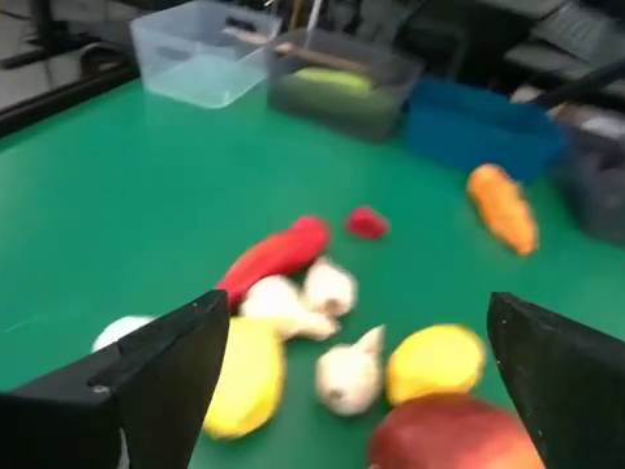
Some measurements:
> If this photo were printed on clear film and viewed from the back, would the lemon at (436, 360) be on the left or right of the garlic bulb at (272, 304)?
Left
> From the camera's view, the garlic bulb is not on which side of the lemon: right or left?
Right
